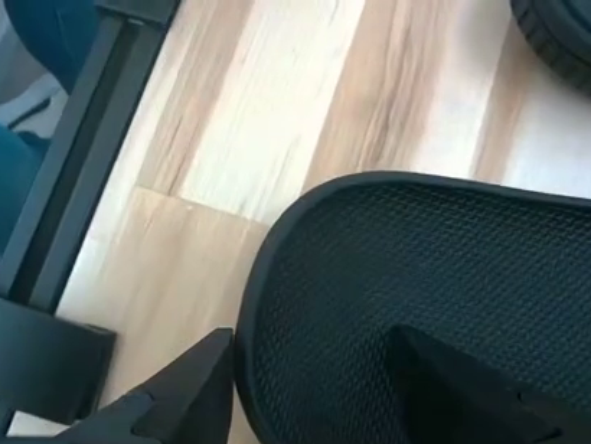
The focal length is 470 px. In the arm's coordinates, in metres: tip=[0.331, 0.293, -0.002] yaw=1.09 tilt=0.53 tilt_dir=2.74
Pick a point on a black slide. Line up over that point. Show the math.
Black slide: pixel (568, 287)
Spot straight below the gripper: (317, 342)
Gap right in the picture: about 0.058 m
Gap up in the picture: about 0.012 m
Picture right, in the arm's axes = (cos(yaw), sin(yaw)) = (cos(1.09), sin(1.09)) = (0.462, 0.887)
Picture up, in the arm's axes = (-sin(yaw), cos(yaw)) = (-0.887, 0.462)
Move = gap right * picture right + gap up * picture up = 0.058 * (0.462, 0.887) + 0.012 * (-0.887, 0.462) = (0.016, 0.057) m
Goal = tip + move = (0.331, 0.293) + (0.016, 0.057) = (0.347, 0.350) m
Length of the move = sqrt(0.016^2 + 0.057^2) = 0.059 m
Lined up before moving (within 0.02 m)? 0.059 >= 0.02, so no
